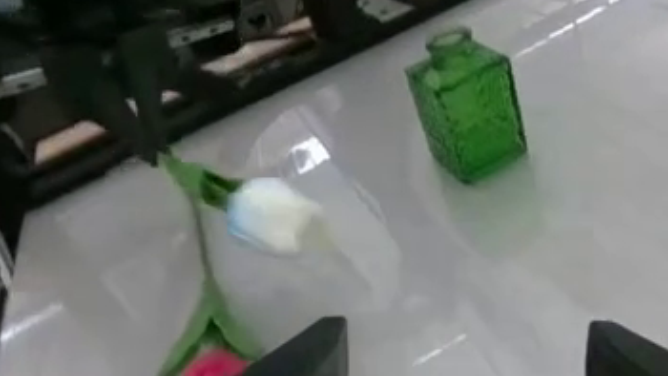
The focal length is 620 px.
If the green vase were pushed to the right in the image, would it end up nearer the photo's centre?
=> No
If you ran np.fliplr on the photo, which side would the green vase appear on, left or right?
=> Left
